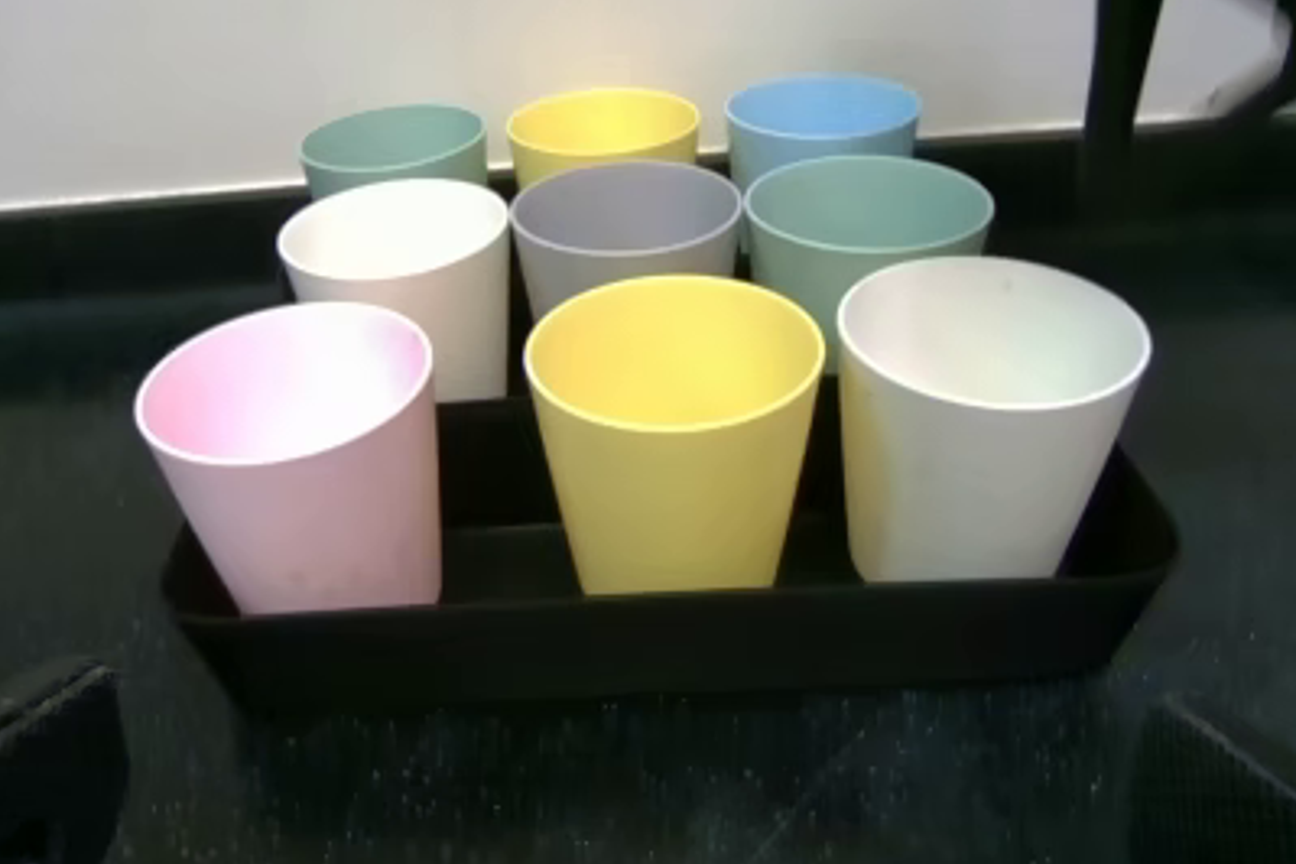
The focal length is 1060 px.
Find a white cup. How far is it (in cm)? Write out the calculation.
Pixel: (998, 349)
Endpoints: (993, 258), (993, 576)
Size in pixels = 576 - 258 = 318 px
Actual size ~ 9.4 cm
Depth = focal length * actual size / size in pixels = 1060 * 9.4 / 318 = 31.3 cm
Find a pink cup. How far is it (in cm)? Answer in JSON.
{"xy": [284, 401], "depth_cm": 31.9}
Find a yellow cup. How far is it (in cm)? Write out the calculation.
Pixel: (673, 362)
Endpoints: (671, 276), (686, 587)
Size in pixels = sqrt((686 - 671)**2 + (587 - 276)**2) = 311 px
Actual size ~ 9.1 cm
Depth = focal length * actual size / size in pixels = 1060 * 9.1 / 311 = 31.0 cm
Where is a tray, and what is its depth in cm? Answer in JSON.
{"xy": [514, 641], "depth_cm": 28.3}
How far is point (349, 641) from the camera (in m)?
0.281
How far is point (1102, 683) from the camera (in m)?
0.287
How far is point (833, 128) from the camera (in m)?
0.458
